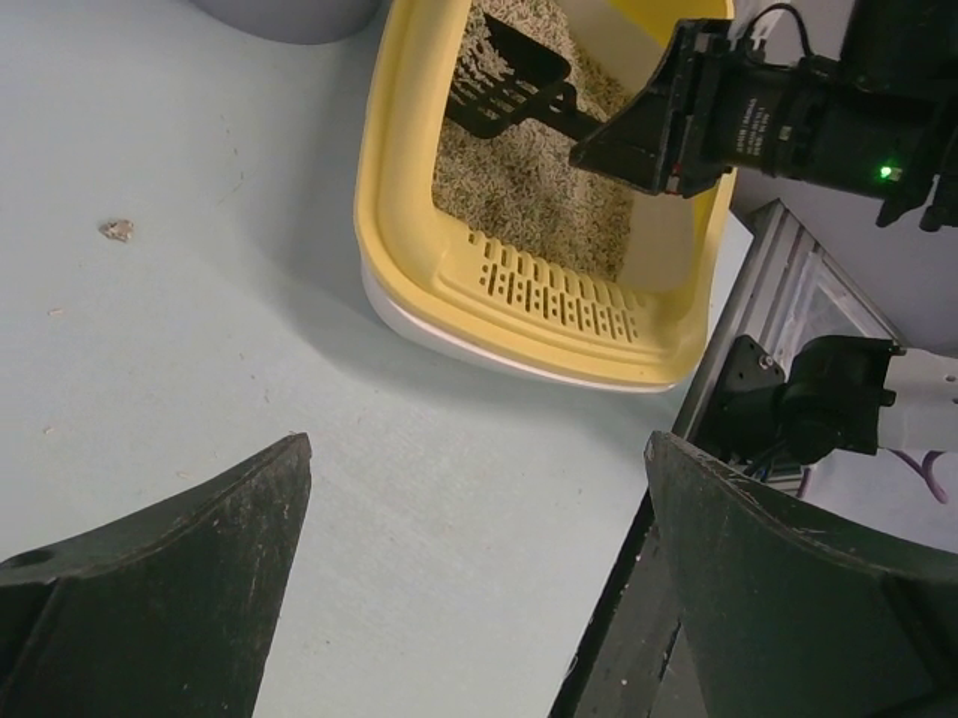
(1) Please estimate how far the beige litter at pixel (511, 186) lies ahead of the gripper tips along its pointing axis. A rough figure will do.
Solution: about 33 cm
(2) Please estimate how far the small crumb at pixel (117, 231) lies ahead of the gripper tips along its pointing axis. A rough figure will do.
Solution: about 20 cm
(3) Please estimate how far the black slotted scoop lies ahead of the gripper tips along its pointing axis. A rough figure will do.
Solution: about 38 cm
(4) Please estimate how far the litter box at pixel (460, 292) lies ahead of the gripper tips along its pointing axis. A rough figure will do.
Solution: about 17 cm
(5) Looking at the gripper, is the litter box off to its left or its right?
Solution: left
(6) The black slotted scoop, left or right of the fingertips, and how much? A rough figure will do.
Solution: 2 cm right
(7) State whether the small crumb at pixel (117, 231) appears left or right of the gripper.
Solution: left
